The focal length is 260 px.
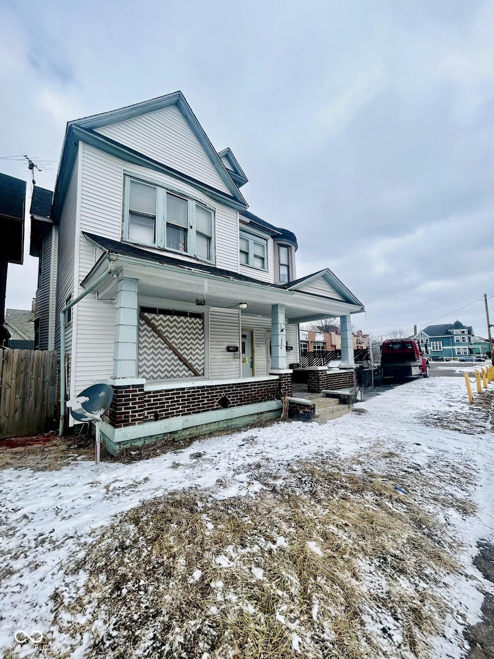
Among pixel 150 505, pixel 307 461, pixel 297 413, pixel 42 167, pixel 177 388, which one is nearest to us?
pixel 150 505

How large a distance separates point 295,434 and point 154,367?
4.20 metres

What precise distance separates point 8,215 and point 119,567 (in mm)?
11365

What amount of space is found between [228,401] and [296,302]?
12.2 ft

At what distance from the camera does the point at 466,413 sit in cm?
823

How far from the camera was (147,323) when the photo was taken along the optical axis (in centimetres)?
737

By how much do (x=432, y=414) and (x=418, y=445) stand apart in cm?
354

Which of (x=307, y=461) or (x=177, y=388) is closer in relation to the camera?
(x=307, y=461)

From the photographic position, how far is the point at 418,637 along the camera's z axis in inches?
68.9

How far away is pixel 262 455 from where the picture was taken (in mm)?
4691

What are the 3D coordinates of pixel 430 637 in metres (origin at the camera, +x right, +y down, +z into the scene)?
(1.22, 2.05, 1.75)

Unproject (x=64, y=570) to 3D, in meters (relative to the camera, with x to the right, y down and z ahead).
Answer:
(-1.51, 2.00, 2.18)

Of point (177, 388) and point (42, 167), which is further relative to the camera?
point (42, 167)

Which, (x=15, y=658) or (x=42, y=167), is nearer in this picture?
(x=15, y=658)

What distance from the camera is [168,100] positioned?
8445 mm

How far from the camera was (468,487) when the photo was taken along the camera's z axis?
3.81 metres

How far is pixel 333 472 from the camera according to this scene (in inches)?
161

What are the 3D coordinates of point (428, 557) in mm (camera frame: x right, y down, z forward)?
(1679, 2109, 2432)

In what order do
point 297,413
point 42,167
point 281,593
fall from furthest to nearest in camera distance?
point 42,167
point 297,413
point 281,593

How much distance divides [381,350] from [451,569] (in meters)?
16.6

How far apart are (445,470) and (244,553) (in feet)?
12.5

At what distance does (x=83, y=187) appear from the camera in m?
6.64

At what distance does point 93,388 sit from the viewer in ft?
15.4
